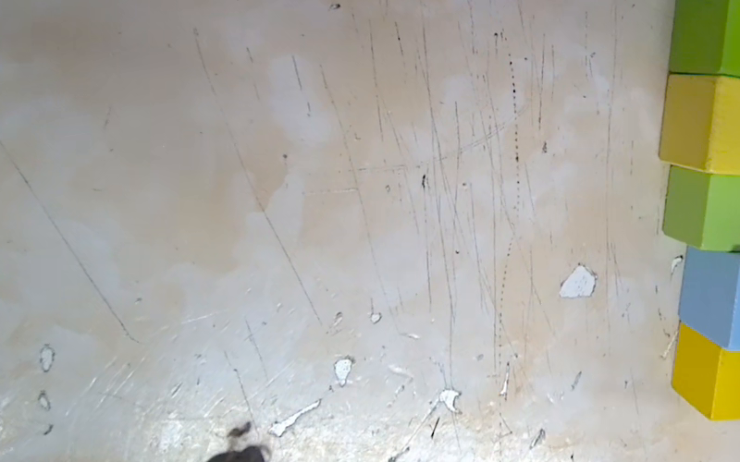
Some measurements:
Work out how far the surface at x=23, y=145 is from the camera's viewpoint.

18.2cm

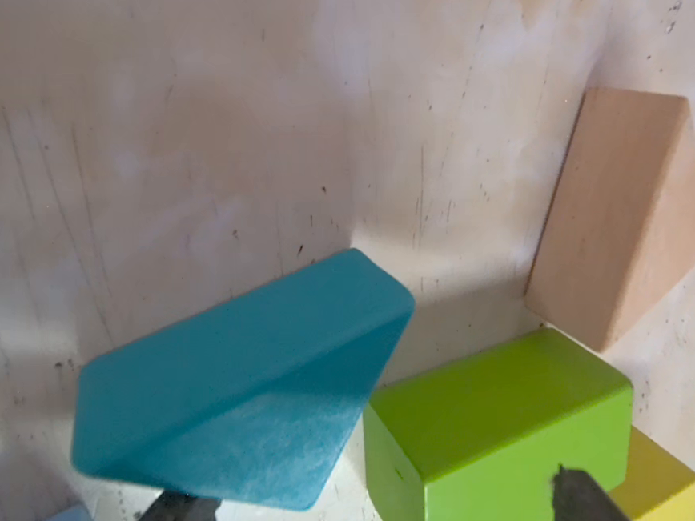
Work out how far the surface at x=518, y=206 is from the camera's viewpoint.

13.9cm

